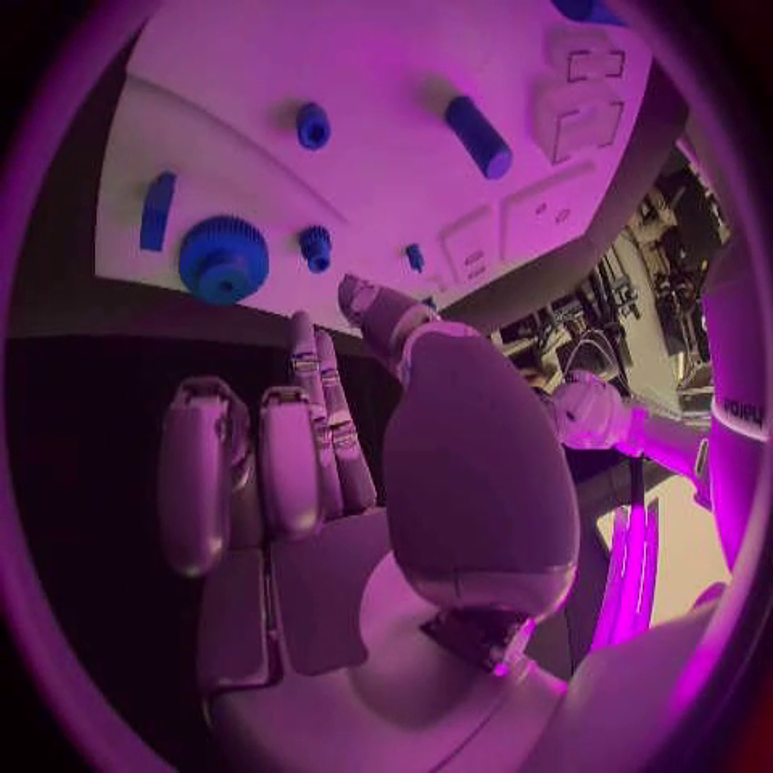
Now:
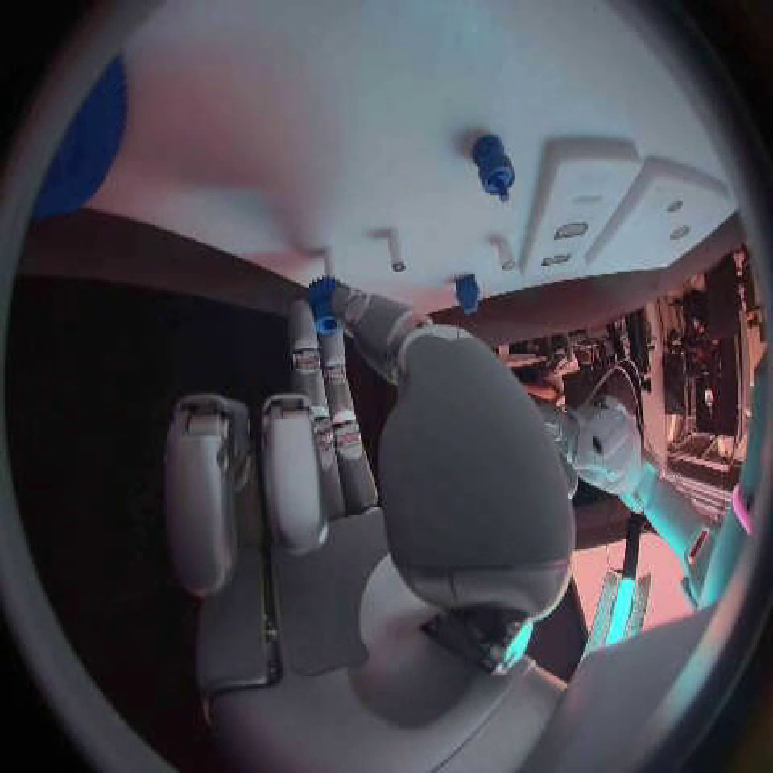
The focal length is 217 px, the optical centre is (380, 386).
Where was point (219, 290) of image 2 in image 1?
[282, 340]
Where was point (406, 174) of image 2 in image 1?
[378, 270]
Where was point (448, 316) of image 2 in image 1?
hidden
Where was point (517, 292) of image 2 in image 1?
[468, 296]
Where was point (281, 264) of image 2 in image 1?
[320, 320]
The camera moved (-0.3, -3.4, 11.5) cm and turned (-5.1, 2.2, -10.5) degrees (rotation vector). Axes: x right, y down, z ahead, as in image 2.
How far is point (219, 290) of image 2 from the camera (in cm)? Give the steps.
In image 1: (282, 340)
Lens distortion: too large to triangulate
Depth by eye ≈ 12.5 cm
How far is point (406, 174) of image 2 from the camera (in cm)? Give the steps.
In image 1: (378, 270)
Lens distortion: too large to triangulate
Depth by eye ≈ 7.6 cm
